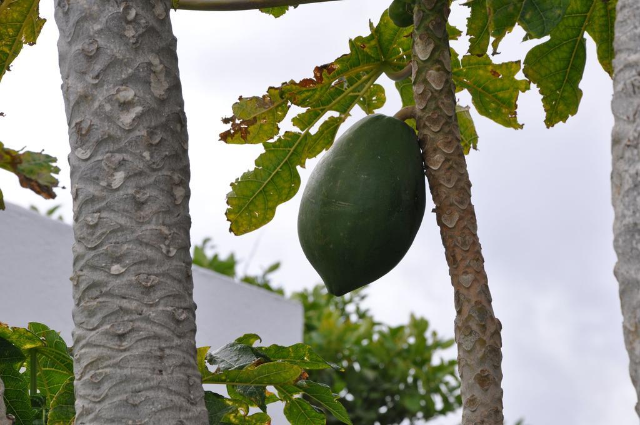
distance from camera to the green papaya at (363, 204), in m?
Around 1.41 meters
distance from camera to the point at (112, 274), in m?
Around 1.16 meters
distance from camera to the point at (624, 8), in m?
Around 1.01 meters
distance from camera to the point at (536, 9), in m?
Around 1.28 meters
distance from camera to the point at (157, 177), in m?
Around 1.19 meters
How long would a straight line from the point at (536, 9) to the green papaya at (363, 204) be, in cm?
Around 30 centimeters
